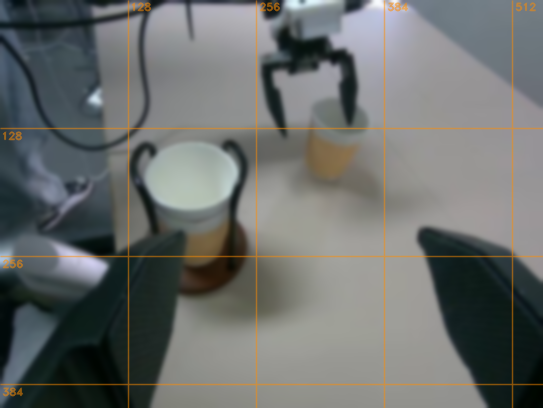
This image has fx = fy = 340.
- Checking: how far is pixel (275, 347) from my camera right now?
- 12.0 in, roughly.
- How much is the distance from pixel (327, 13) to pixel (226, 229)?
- 8.4 in or so.
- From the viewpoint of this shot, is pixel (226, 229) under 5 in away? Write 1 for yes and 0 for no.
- 0
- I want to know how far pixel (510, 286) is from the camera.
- Its depth is about 2.6 in.
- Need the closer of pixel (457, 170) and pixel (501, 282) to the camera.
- Pixel (501, 282) sits closer.
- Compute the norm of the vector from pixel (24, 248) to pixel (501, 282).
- That's roughly 19.9 in.
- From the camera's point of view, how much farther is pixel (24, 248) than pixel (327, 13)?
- Estimated 5.1 in.
